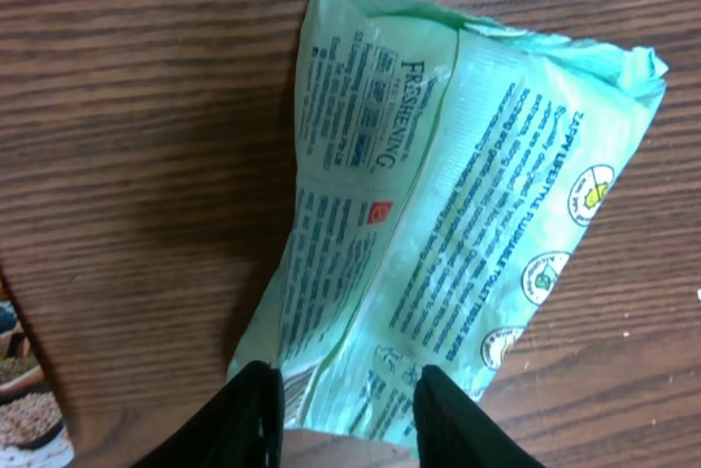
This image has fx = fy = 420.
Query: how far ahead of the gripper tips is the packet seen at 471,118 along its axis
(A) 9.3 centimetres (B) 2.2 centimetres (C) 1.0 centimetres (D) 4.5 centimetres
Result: (C)
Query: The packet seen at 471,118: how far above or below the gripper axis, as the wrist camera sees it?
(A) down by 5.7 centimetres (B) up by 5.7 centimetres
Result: (B)
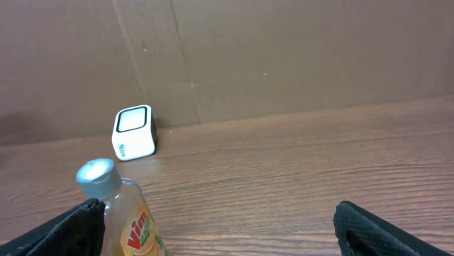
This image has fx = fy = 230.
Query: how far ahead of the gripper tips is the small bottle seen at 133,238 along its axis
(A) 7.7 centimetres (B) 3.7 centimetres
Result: (A)
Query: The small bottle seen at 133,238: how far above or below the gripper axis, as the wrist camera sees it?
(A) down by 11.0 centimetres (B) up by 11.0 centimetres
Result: (A)
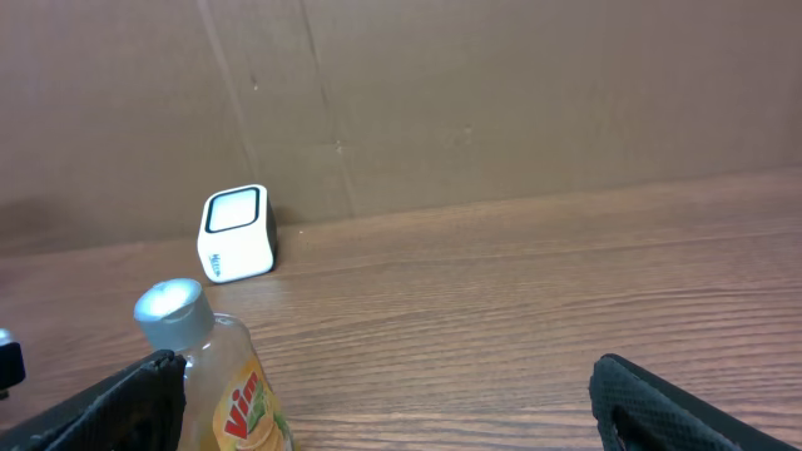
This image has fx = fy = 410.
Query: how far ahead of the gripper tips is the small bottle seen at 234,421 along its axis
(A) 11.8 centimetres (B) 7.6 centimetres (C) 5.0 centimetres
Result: (B)
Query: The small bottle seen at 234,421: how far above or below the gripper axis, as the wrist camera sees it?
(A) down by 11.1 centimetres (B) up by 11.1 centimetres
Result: (A)
